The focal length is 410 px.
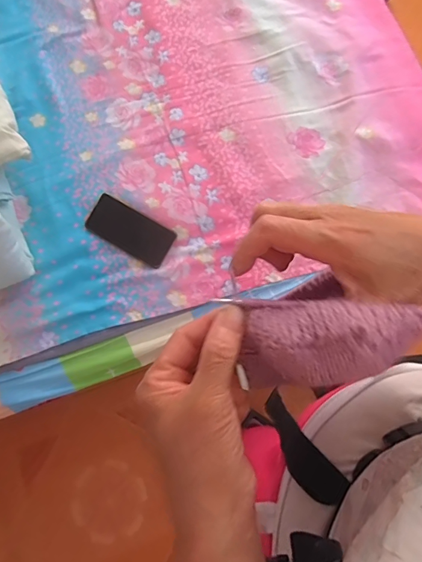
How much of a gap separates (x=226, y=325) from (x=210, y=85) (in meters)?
0.697

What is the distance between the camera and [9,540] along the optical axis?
1.174m

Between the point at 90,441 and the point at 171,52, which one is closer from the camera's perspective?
the point at 171,52

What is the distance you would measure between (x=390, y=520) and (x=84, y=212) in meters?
0.676

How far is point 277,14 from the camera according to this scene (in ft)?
2.702

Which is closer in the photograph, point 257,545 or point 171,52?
point 257,545

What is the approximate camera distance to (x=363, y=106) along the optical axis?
78.0 cm

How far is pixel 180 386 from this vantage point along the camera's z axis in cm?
25.7

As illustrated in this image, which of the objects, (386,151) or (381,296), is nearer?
(381,296)

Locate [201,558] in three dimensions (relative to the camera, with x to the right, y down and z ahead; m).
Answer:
(-0.005, 0.144, 0.224)

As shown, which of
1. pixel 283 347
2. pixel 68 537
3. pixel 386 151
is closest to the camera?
pixel 283 347

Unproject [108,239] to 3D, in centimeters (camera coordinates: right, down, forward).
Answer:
(-19.3, -7.9, 76.0)

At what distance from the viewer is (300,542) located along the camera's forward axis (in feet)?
0.861

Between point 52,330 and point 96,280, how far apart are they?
0.389 feet

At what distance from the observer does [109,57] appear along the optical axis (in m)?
0.820

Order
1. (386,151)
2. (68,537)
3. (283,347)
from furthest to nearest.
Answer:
(68,537), (386,151), (283,347)

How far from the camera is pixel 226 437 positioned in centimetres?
23.1

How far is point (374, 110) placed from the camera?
77.9cm

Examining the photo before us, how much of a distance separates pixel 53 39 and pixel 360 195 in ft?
2.315

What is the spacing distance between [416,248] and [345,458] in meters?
0.195

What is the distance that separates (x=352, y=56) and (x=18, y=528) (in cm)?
144.7

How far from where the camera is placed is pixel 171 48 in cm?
81.9

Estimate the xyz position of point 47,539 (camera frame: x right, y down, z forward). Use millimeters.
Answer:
(-457, 718, 1181)
